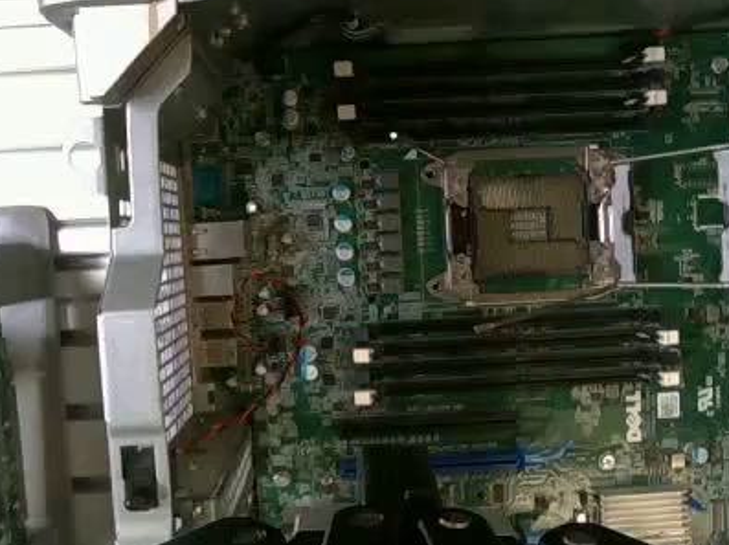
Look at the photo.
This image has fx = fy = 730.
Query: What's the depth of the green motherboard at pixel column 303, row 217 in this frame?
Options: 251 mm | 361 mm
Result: 361 mm
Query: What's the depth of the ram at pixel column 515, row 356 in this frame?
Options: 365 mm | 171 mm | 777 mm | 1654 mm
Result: 365 mm
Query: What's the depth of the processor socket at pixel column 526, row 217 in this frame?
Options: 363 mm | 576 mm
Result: 363 mm
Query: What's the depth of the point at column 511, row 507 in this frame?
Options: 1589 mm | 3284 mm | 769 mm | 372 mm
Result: 372 mm
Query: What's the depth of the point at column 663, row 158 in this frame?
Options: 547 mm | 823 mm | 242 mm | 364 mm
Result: 364 mm
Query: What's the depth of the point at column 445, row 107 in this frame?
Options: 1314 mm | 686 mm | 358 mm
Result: 358 mm
